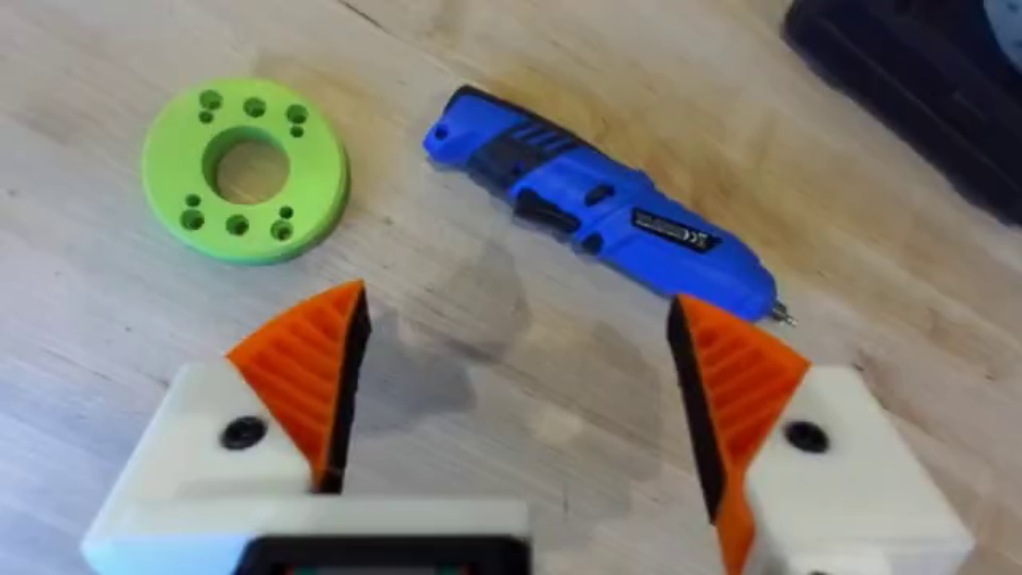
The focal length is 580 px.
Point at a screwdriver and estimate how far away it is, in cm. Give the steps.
Location: (572, 190)
Opposite edges: (596, 255), (641, 171)
Size in the image = sqrt((641 - 596)^2 + (255 - 171)^2) = 95 px
True size: about 5.0 cm
Depth = focal length * true size / size in the image = 580 * 5.0 / 95 = 30.5 cm
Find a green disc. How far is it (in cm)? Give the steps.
Location: (235, 111)
Opposite edges: (245, 79), (245, 262)
Size in the image = 262 - 79 = 183 px
True size: about 8.9 cm
Depth = focal length * true size / size in the image = 580 * 8.9 / 183 = 28.2 cm
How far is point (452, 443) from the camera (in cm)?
30.1
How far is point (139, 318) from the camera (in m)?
0.27
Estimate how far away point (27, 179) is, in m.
0.27
